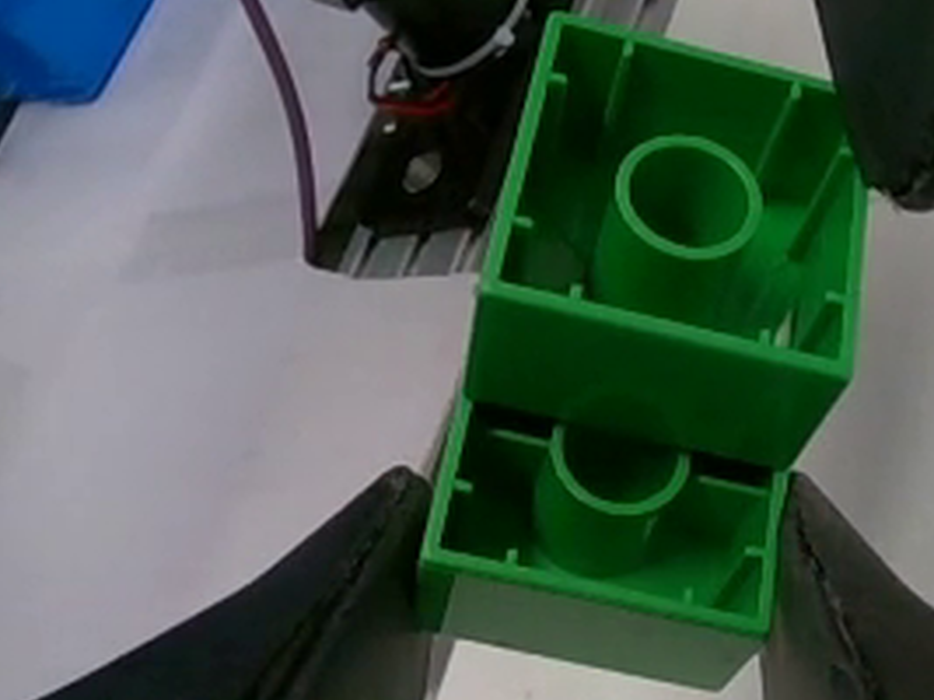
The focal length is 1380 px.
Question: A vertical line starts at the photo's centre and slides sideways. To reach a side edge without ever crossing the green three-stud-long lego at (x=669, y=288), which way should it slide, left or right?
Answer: left

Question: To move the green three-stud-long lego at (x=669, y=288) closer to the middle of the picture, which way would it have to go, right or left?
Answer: left

